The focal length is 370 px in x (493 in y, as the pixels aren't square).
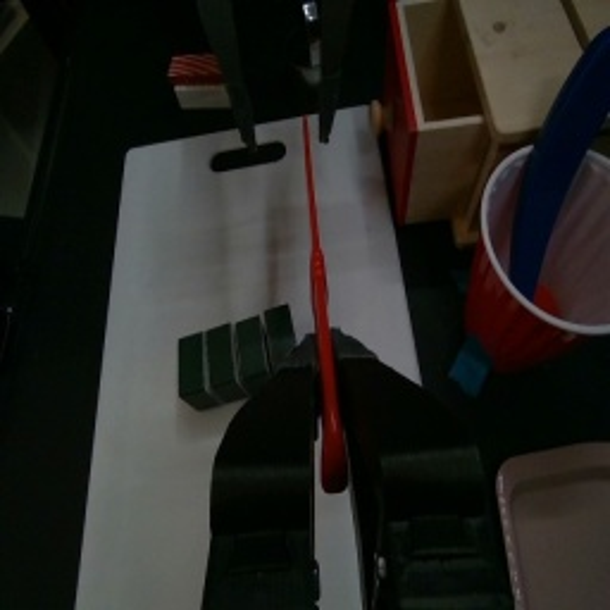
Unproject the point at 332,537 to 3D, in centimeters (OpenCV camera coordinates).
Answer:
(1.8, 12.7, 27.1)

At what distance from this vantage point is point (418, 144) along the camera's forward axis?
0.264m

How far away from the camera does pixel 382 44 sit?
1.438 ft

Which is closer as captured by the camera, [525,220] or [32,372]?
[525,220]

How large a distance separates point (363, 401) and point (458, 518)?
0.028 m

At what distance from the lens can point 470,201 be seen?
1.013 feet

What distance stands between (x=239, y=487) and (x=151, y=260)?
33.3 centimetres

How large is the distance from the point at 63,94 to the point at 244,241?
0.996 ft

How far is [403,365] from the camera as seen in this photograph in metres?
0.306

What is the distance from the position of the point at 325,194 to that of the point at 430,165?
0.385 ft

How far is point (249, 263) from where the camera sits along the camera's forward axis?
35.5 centimetres

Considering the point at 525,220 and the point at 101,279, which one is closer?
the point at 525,220

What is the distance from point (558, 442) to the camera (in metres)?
0.277

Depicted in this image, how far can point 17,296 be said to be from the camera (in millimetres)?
361

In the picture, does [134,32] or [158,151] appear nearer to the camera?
[158,151]

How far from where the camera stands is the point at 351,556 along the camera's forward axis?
0.266m

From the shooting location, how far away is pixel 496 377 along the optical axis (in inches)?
11.67

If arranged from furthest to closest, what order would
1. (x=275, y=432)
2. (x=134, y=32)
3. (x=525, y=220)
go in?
(x=134, y=32) → (x=525, y=220) → (x=275, y=432)

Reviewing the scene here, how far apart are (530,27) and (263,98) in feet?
0.871

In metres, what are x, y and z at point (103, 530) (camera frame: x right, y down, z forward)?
(-0.158, 0.130, 0.286)

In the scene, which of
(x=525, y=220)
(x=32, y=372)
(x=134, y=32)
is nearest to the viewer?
(x=525, y=220)

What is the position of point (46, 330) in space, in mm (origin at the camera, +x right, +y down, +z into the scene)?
(-249, 17, 351)

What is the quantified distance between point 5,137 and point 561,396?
21.90 inches
